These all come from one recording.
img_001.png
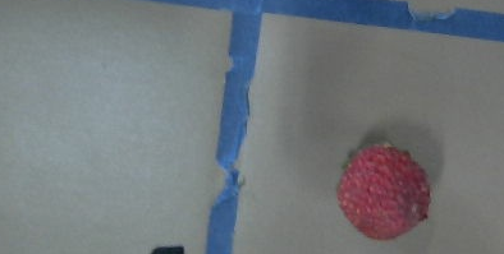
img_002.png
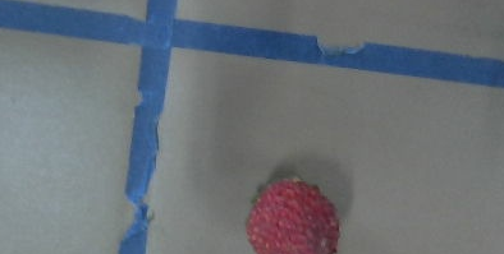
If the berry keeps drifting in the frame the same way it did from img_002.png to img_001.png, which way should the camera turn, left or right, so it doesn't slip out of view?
right
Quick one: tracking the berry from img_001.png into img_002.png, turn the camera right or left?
left
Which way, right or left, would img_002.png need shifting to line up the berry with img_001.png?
right
